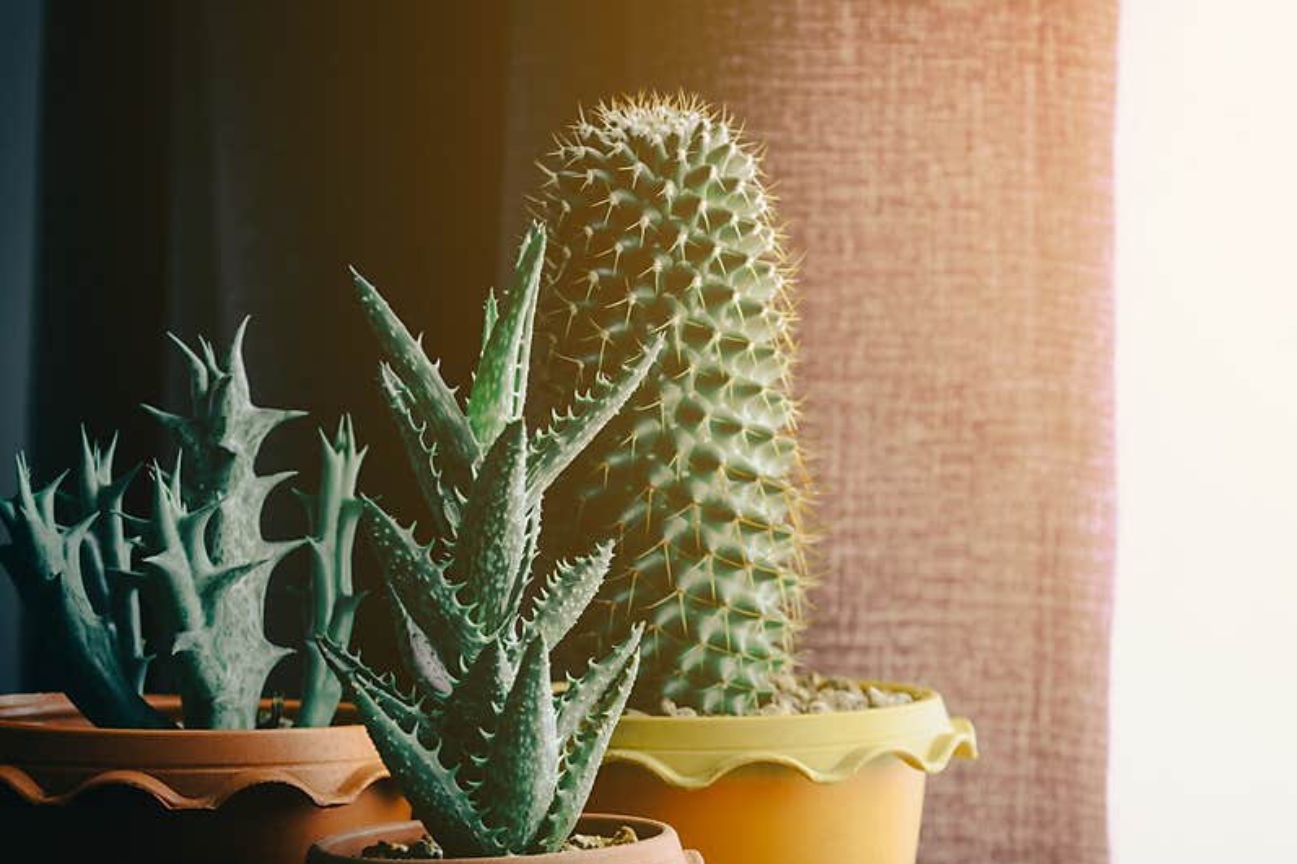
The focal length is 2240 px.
<question>Find the distance between the yellow ceramic pot seen at (x=788, y=817) and the camera. Tell me briefly.</question>
<answer>The camera is 60.0 centimetres from the yellow ceramic pot seen at (x=788, y=817).</answer>
<question>Find the distance between the spot at (x=52, y=576) and the camera. Tell me briefly.</question>
<answer>The camera is 56.4 centimetres from the spot at (x=52, y=576).</answer>
<question>Find the distance between the spot at (x=235, y=702) and the camera. Tell me briefly.</question>
<answer>The camera is 58.4 centimetres from the spot at (x=235, y=702).</answer>
<question>Find the distance between the spot at (x=1045, y=448) and the camera. Tell me briefly.</question>
<answer>The camera is 78.7 centimetres from the spot at (x=1045, y=448).</answer>
